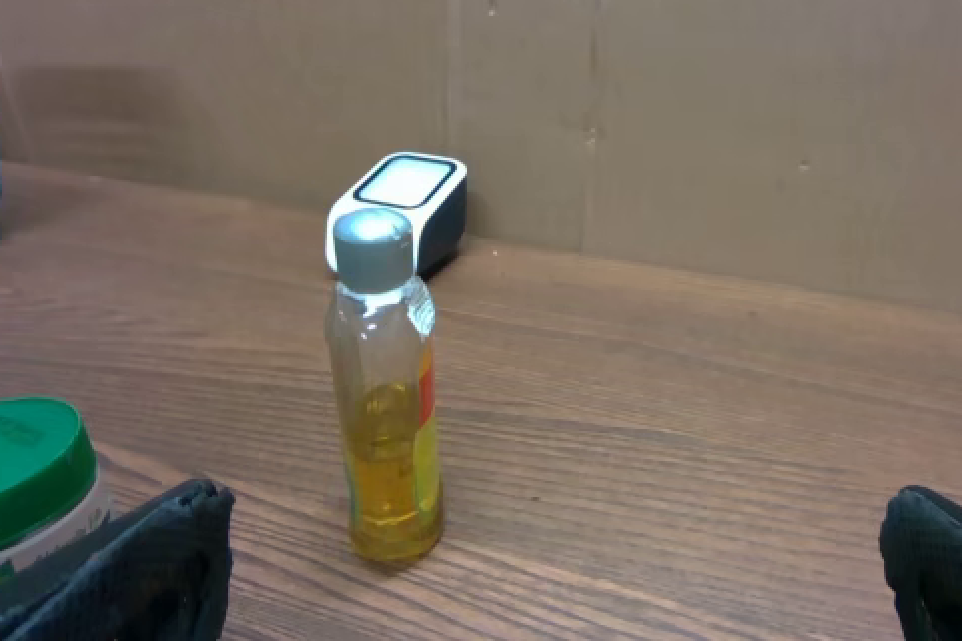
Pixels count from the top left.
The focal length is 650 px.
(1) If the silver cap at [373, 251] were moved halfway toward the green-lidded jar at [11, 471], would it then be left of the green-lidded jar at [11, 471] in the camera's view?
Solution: no
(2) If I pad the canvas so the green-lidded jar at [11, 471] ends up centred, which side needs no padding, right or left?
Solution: right
